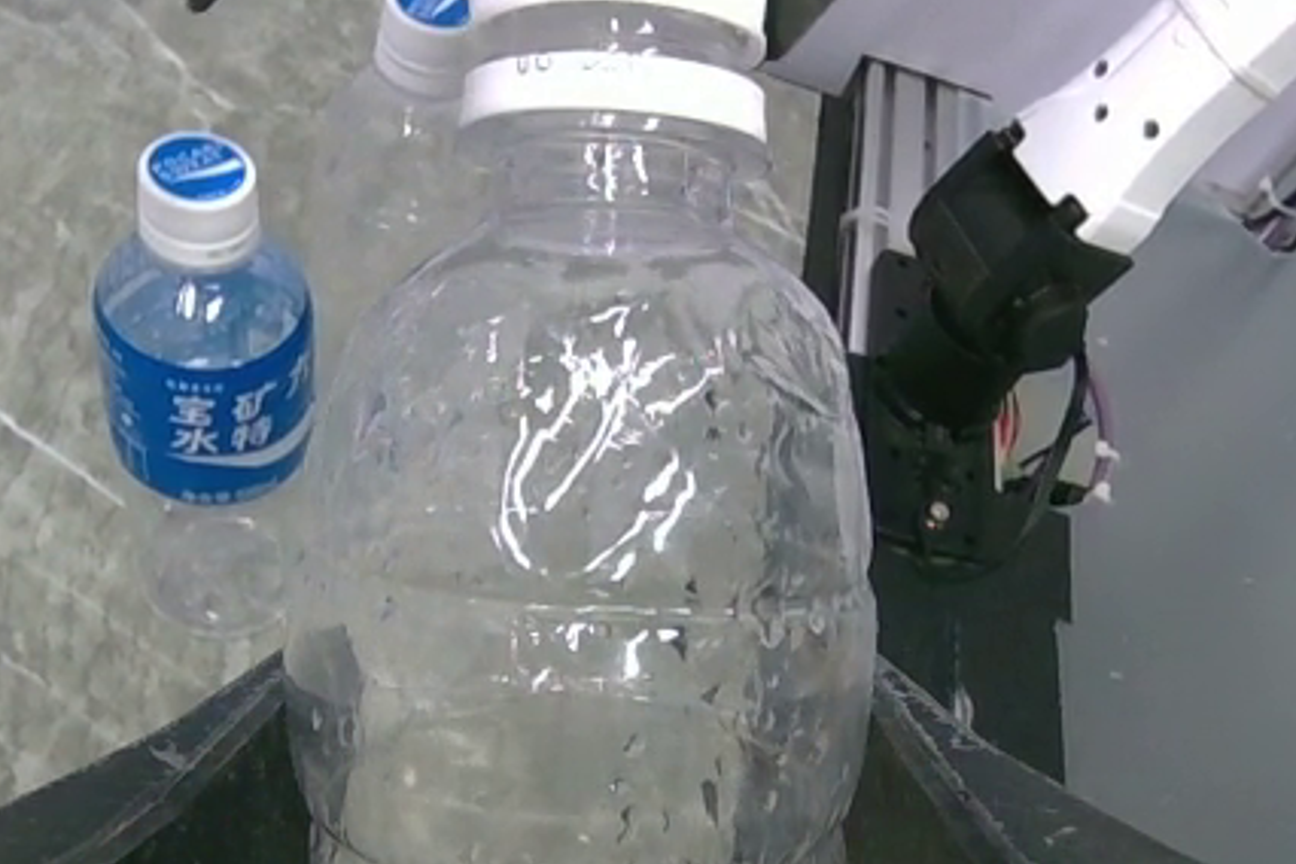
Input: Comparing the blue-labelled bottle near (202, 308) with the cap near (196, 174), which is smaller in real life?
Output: The cap.
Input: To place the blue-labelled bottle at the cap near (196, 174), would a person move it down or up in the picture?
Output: Up.
